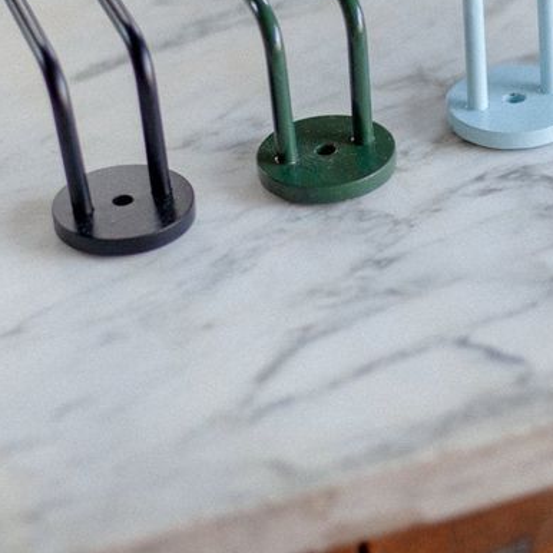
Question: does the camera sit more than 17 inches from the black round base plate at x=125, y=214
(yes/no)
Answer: Yes

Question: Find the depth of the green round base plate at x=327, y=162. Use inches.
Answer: 39.9

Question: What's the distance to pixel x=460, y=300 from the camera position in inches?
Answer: 37.5

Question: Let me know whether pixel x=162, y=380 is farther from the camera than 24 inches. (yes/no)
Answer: Yes

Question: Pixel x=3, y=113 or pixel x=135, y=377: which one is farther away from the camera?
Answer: pixel x=3, y=113

